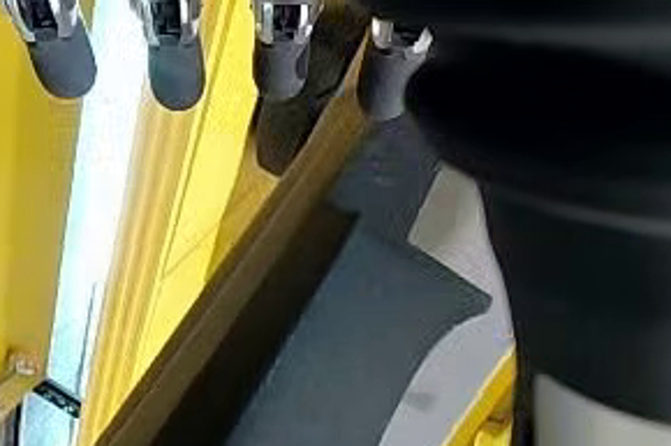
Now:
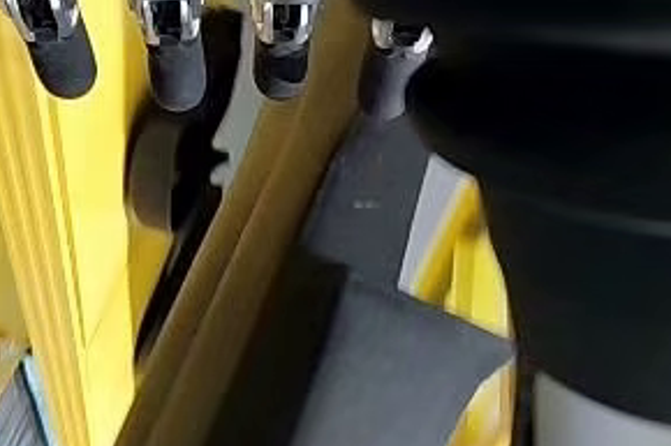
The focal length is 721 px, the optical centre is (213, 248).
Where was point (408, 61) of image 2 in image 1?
on the gripper
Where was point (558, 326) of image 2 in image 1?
on the gripper
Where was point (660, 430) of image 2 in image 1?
on the gripper
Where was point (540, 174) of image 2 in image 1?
on the gripper
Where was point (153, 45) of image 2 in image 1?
on the gripper
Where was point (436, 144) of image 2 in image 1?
on the gripper
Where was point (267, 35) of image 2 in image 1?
on the gripper
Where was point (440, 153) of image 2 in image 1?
on the gripper
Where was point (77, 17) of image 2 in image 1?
on the gripper
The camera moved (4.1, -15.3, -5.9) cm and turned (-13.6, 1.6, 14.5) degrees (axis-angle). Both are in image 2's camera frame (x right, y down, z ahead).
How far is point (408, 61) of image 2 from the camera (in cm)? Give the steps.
Match in image 1: it moves with the camera, so can't triangulate
Estimated depth ≈ 14.0 cm
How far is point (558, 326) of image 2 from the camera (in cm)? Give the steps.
Match in image 1: it moves with the camera, so can't triangulate
Estimated depth ≈ 6.5 cm
